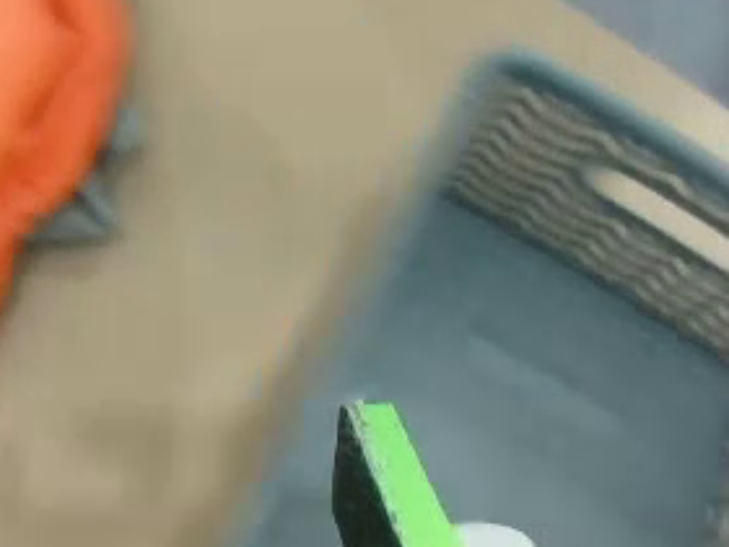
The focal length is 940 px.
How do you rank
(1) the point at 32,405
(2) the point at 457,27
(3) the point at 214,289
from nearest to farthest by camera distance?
(1) the point at 32,405, (3) the point at 214,289, (2) the point at 457,27

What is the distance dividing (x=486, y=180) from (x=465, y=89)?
0.091 m

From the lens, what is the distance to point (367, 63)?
17.95 inches

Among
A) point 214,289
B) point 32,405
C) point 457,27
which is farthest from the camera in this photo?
point 457,27

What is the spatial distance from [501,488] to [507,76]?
183mm

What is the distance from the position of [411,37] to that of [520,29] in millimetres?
61

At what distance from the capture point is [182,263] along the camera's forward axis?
0.411 m

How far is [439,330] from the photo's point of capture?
426mm

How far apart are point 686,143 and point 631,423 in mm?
151

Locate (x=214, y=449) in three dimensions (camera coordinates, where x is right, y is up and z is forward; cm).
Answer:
(-6.3, -7.5, 39.4)

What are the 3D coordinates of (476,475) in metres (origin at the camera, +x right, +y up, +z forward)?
(0.050, -0.089, 0.412)

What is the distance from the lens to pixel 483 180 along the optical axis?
0.414 meters

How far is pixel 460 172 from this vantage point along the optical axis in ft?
1.361

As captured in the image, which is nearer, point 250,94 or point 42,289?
point 42,289

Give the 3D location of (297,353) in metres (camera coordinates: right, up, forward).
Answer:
(-0.029, -0.035, 0.412)

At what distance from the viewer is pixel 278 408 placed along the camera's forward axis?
15.91 inches

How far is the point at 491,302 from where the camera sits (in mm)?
435

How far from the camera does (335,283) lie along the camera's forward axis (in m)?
0.424

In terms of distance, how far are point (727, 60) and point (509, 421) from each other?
1.391 metres

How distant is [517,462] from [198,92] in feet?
0.739

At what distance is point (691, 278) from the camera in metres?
0.404

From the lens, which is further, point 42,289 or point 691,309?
point 691,309
